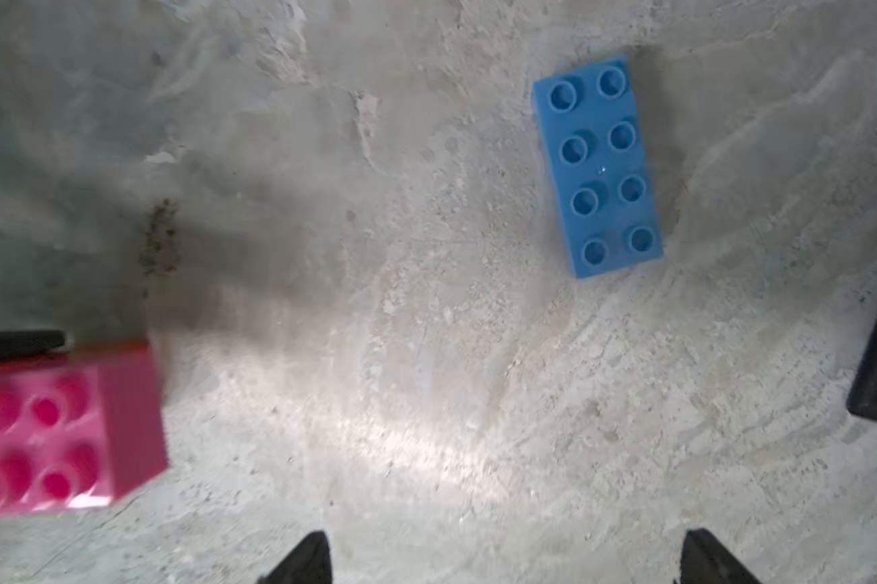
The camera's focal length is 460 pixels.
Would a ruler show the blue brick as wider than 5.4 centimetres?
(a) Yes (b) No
(b) No
